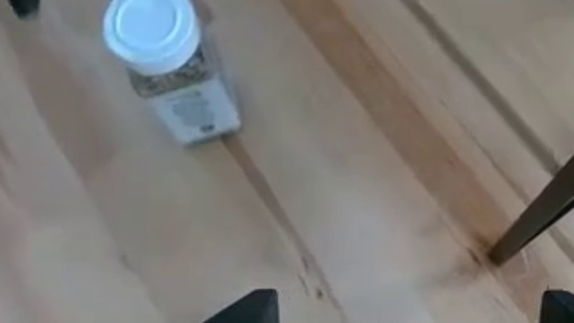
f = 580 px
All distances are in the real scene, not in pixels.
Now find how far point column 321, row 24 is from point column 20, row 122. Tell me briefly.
Estimated: 21.2 cm.
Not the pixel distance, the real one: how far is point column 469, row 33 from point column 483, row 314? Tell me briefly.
Best guess: 18.2 cm.
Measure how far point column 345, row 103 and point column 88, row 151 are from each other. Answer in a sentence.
My estimate is 17.1 cm.
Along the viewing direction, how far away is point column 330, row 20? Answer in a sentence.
Its depth is about 40.8 cm.
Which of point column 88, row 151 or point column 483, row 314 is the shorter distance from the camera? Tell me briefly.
Going with point column 483, row 314.
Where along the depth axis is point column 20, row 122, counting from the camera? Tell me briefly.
About 41.3 cm.
